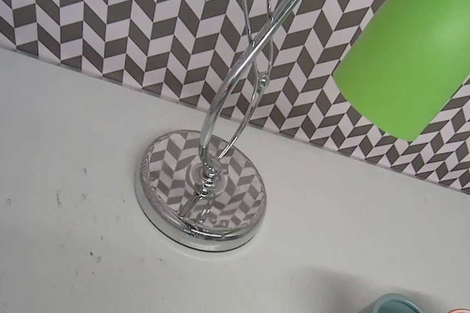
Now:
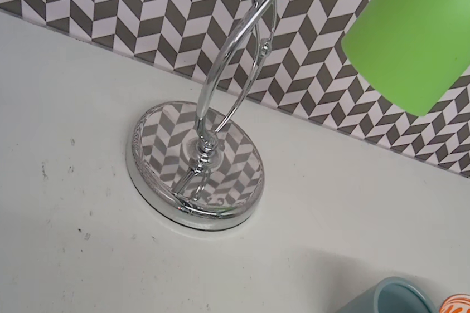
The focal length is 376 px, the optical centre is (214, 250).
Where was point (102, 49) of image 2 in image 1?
[112, 83]
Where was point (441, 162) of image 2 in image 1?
[442, 180]
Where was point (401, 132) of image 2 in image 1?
[401, 152]
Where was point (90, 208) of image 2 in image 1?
[101, 232]
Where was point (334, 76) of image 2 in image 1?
[333, 101]
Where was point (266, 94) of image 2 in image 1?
[267, 120]
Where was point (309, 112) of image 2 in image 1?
[310, 136]
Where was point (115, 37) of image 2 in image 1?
[124, 72]
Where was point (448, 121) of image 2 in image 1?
[446, 140]
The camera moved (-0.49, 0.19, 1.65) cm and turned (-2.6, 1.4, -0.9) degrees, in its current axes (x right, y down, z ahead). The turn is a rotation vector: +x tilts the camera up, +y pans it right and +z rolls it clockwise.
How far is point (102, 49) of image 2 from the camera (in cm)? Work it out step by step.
Same point in image 1: (112, 83)
Lens distortion: small, but non-square pixels can throw off triangulation
Depth ≈ 43.3 cm
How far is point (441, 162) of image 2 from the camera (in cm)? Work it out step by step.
Same point in image 1: (442, 180)
Lens distortion: small
Corrected for the turn = (442, 180) rotated by (2.6, -1.4, 0.9) degrees = (433, 167)
Shift in x = 433 − 441 = -8 px, too small to triangulate
Depth ≈ 60.7 cm
